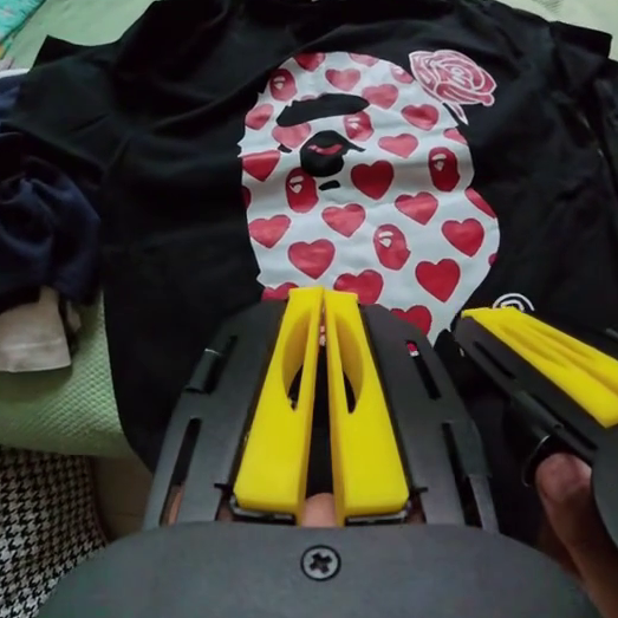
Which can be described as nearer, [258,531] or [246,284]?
[258,531]

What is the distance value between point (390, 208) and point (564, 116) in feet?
0.78

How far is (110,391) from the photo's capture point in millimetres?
292

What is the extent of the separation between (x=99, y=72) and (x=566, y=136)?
54.5cm

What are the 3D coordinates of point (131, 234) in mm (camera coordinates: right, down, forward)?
(-172, -72, 293)

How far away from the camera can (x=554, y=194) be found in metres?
0.25

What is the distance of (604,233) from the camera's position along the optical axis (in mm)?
238

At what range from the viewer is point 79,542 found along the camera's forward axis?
1.836 ft

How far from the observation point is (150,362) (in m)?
0.28

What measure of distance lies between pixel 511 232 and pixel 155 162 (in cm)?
34.2

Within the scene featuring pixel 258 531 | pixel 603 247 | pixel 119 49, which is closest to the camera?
pixel 258 531

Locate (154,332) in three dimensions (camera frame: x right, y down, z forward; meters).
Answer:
(-0.141, 0.021, 0.284)

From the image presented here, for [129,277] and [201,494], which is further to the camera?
[129,277]

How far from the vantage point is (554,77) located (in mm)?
261

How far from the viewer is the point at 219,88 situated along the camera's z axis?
0.31 m

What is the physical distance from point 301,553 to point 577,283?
1.028 ft

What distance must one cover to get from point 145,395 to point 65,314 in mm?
125

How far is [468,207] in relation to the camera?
0.885 ft

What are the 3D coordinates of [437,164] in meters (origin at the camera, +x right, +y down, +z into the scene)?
(0.116, -0.131, 0.271)

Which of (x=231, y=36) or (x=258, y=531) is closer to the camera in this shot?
(x=258, y=531)

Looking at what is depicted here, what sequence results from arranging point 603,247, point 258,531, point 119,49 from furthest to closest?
point 119,49 > point 603,247 > point 258,531

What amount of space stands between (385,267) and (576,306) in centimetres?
17.8

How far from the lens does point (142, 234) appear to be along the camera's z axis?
0.29m
